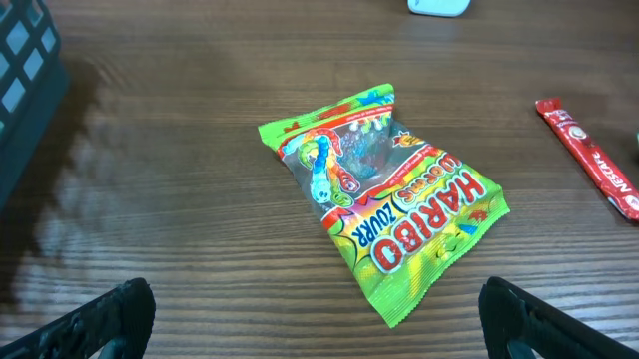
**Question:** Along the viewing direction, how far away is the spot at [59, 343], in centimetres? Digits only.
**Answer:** 6.2

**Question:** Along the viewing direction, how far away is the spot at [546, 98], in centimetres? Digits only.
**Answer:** 38.0

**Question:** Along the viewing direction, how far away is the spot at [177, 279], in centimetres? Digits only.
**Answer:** 22.3

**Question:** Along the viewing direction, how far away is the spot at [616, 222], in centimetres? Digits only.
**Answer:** 28.7

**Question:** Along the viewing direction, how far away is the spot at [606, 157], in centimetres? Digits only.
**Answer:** 32.0

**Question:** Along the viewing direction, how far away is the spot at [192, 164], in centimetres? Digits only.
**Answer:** 27.8

